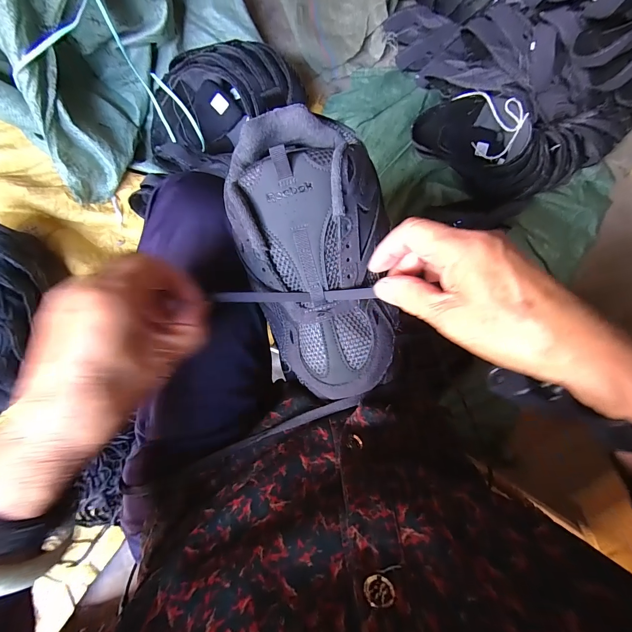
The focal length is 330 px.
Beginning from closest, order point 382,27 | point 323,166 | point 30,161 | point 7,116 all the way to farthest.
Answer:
point 323,166
point 7,116
point 30,161
point 382,27

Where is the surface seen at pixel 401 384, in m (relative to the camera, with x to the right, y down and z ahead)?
(0.082, 0.066, 0.320)

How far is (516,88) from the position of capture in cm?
59.9

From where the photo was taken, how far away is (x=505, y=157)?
0.75 m

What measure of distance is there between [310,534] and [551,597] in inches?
4.89

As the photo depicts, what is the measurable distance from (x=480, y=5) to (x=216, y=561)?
90.4cm

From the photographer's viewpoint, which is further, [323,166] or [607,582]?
[323,166]

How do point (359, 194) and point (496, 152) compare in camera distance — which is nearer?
point (359, 194)

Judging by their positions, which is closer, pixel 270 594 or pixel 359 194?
pixel 270 594

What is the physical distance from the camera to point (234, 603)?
0.17 meters

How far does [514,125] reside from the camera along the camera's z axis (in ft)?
2.26

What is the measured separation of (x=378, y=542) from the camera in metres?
0.19

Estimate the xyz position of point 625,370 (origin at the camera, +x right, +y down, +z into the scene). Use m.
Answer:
(0.155, 0.027, 0.167)

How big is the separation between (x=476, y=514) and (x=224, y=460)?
203mm

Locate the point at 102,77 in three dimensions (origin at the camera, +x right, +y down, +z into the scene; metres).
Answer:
(-0.438, -0.490, 0.683)

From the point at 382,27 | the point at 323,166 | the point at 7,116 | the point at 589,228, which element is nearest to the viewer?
the point at 323,166

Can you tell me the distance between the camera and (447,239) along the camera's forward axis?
198 mm

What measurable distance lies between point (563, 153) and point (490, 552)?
86.7 cm

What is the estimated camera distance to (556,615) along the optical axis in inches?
6.27

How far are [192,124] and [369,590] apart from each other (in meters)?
0.78

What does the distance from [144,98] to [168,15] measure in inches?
5.82

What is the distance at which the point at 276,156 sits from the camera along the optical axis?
228 millimetres

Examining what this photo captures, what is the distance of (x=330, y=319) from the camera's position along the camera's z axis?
0.27 m
